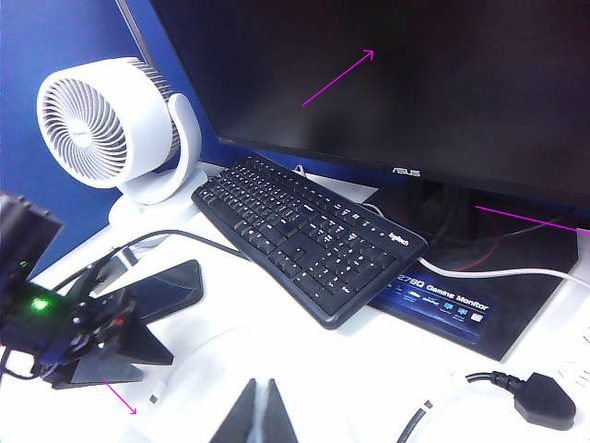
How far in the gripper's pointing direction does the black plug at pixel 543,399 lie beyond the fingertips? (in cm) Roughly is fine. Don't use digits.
Fourteen centimetres.
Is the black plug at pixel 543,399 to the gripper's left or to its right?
Right.
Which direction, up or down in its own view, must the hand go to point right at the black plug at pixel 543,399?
Down.
